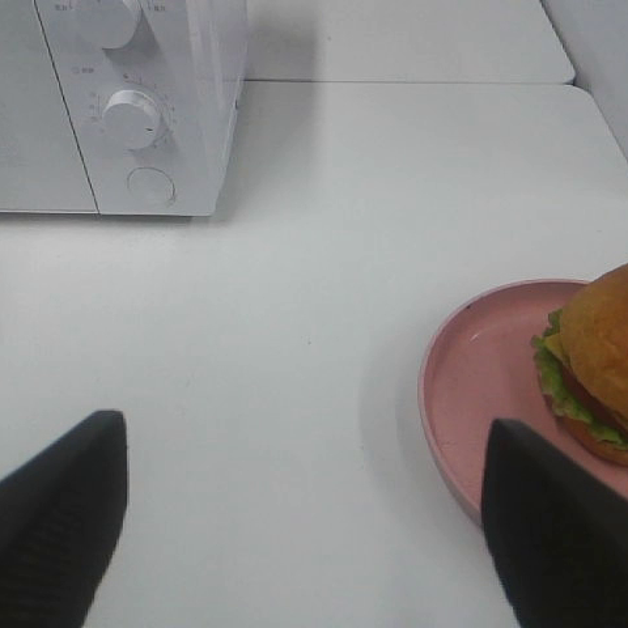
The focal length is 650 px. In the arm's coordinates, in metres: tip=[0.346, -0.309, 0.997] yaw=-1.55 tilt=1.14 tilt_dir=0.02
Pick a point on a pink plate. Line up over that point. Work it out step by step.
Pink plate: pixel (475, 380)
Going straight down, the gripper lands: below the image
Error right in the image ≈ 0.111 m
Error up in the image ≈ 0.185 m
Image right, in the arm's axes = (cos(yaw), sin(yaw)) = (cos(-1.55), sin(-1.55)) = (0.021, -1.000)
Image up, in the arm's axes = (-sin(yaw), cos(yaw)) = (1.000, 0.021)
Move = error right * image right + error up * image up = 0.111 * (0.021, -1.000) + 0.185 * (1.000, 0.021) = (0.187, -0.107) m
Target = tip + move = (0.346, -0.309) + (0.187, -0.107) = (0.533, -0.416) m
Distance to move = sqrt(0.187^2 + (-0.107)^2) = 0.215 m
Already lined up (within 0.02 m)? 0.215 >= 0.02, so no
